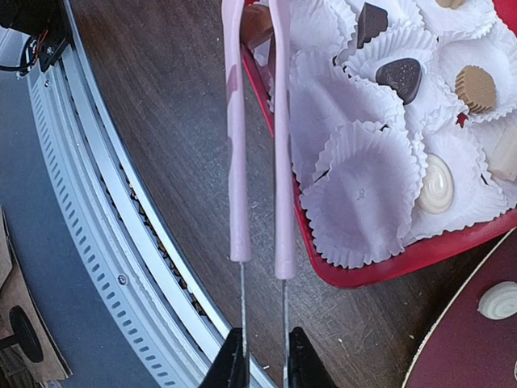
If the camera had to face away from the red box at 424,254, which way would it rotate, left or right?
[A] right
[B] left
[B] left

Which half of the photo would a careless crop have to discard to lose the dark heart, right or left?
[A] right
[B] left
[A] right

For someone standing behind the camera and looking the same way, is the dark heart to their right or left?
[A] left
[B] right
[B] right

